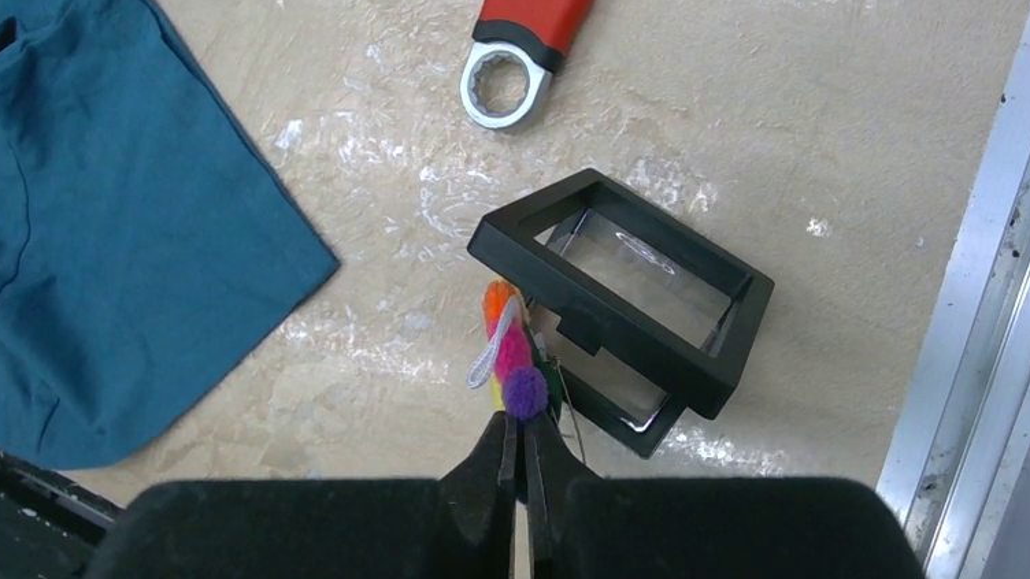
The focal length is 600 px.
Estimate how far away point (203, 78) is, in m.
0.26
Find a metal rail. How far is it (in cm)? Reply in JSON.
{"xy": [1023, 248], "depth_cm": 17.9}
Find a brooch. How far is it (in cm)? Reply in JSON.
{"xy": [512, 352], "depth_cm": 14.9}
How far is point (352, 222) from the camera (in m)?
0.24
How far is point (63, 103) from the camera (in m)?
0.29
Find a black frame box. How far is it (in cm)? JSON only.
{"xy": [625, 304], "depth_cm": 13.3}
